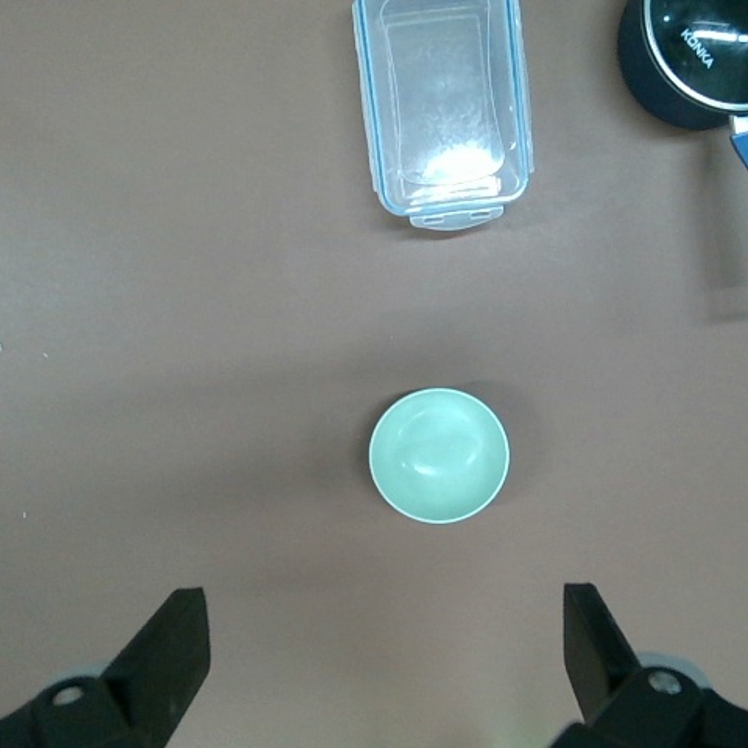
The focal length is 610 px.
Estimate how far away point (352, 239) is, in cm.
59.1
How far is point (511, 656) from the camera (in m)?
0.661
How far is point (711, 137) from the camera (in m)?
0.569
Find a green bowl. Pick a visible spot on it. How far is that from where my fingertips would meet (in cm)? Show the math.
Where the fingertips would meet: pixel (386, 596), depth ≈ 16.4 cm
Green bowl: pixel (438, 443), depth ≈ 62.0 cm
Forward = object depth - fingertip depth = 62.0 - 16.4 = 45.6 cm
Right of the fingertips ≈ 2.4 cm
Down from the fingertips ≈ 0.9 cm
Straight-line distance = √(forward² + right² + down²) = √(45.6² + 2.4² + 0.9²) = 45.7 cm
